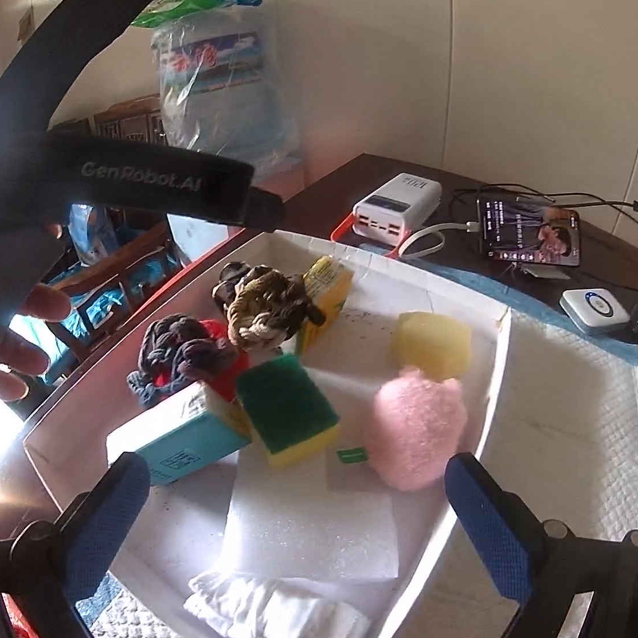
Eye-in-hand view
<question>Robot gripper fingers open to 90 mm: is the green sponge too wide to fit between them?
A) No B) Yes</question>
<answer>A</answer>
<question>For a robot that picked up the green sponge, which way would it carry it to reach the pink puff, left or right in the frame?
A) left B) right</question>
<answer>B</answer>
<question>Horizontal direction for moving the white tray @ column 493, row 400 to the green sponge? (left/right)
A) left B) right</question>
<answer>A</answer>
